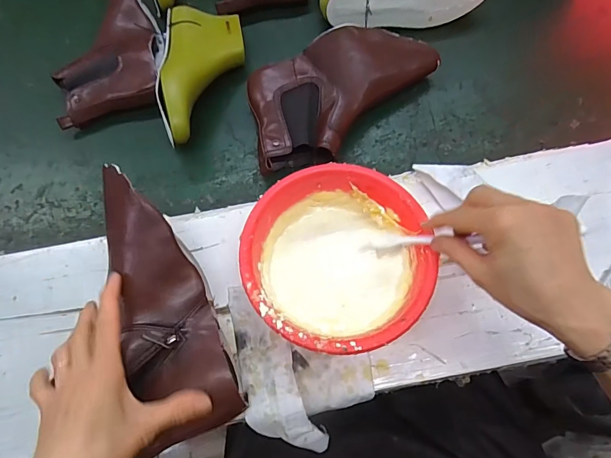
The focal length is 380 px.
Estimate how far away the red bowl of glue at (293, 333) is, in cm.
41.2
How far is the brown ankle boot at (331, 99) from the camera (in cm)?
54.2
